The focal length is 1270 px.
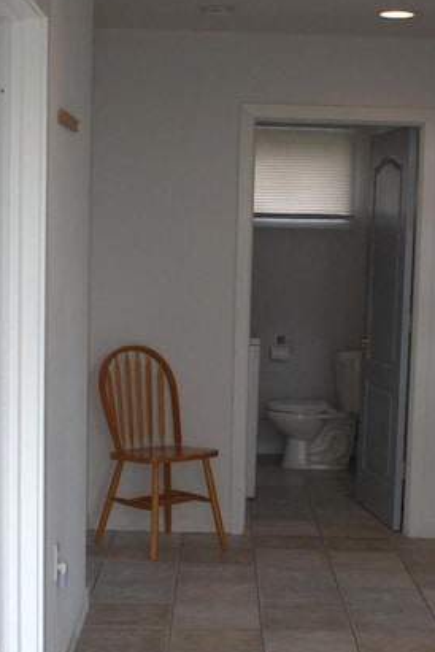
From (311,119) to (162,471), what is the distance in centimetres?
191

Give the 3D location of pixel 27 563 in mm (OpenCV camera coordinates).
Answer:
(-543, 682, 3608)

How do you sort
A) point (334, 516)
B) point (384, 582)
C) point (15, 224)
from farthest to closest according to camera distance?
point (334, 516) > point (384, 582) > point (15, 224)

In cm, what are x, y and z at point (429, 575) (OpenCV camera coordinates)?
(97, 114, 574)

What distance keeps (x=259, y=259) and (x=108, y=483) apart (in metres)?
2.66

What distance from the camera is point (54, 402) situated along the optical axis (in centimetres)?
399

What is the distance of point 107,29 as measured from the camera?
631 centimetres

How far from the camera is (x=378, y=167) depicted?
7.14 metres

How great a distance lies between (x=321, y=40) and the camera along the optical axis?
250 inches

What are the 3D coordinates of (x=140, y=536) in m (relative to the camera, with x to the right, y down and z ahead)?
(-0.39, 1.06, 6.34)

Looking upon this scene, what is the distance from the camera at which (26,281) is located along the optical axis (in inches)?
140

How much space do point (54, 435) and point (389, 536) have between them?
2.94 meters

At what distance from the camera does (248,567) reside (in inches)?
228

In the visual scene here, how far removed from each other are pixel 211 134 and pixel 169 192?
14.1 inches

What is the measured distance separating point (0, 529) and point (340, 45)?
359 centimetres

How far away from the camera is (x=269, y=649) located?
4.65 metres

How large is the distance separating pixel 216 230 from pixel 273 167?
230 cm

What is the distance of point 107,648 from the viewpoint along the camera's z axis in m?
4.62

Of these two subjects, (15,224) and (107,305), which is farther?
(107,305)

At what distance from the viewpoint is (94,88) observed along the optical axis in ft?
20.8

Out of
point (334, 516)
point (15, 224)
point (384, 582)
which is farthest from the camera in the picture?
point (334, 516)
